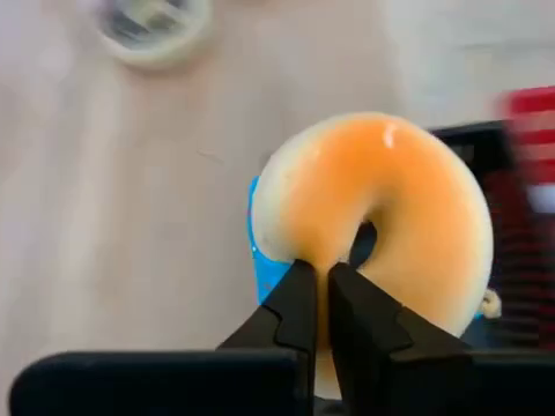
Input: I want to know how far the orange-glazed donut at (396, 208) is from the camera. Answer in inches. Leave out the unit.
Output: 4.5
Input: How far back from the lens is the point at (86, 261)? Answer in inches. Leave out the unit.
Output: 9.0
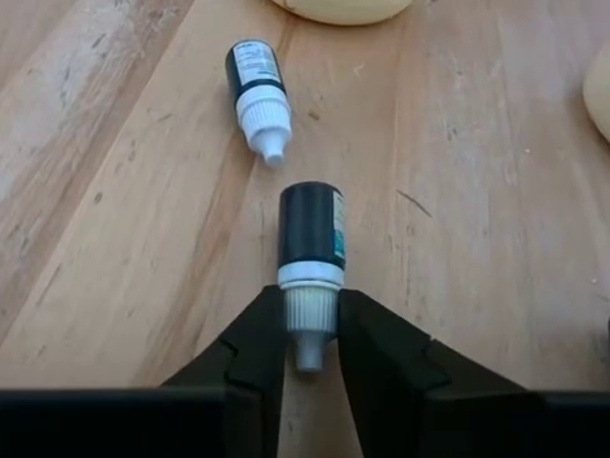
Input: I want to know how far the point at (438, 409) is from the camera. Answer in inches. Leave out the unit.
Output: 2.2
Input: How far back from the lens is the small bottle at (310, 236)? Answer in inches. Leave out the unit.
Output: 4.5
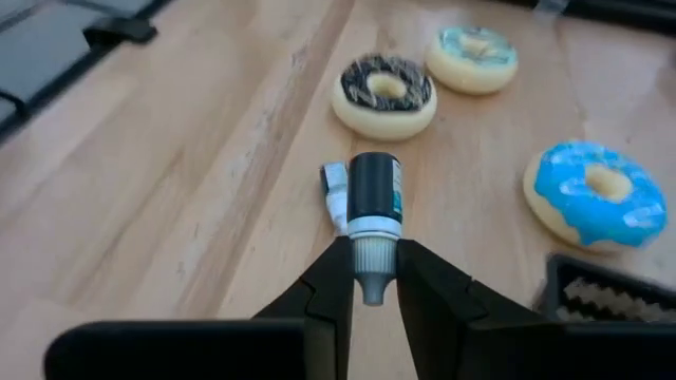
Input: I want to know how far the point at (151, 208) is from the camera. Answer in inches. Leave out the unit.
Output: 8.4
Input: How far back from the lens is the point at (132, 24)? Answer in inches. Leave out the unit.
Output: 12.4
